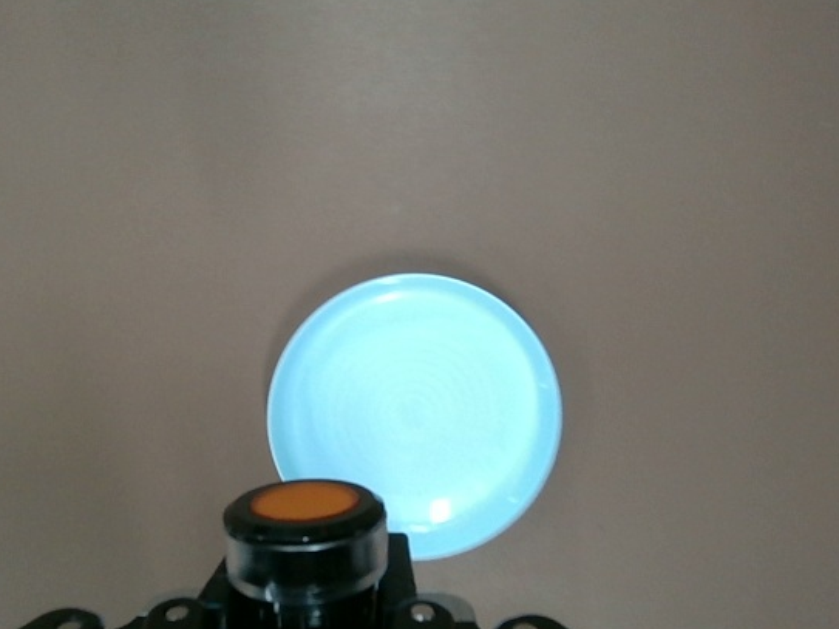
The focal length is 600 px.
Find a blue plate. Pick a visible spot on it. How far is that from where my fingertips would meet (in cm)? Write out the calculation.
Where the fingertips would meet: at (319, 587), depth ≈ 16.4 cm
Blue plate: at (416, 393), depth ≈ 39.4 cm
Ahead = object depth − fingertip depth = 39.4 − 16.4 = 23.0 cm
Right of the fingertips ≈ 4.9 cm
Down from the fingertips ≈ -4.1 cm
Total distance = √(ahead² + right² + down²) = √(23.0² + 4.9² + (-4.1)²) = 23.9 cm
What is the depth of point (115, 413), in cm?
39.7
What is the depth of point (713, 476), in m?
0.41
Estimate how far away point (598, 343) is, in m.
0.39
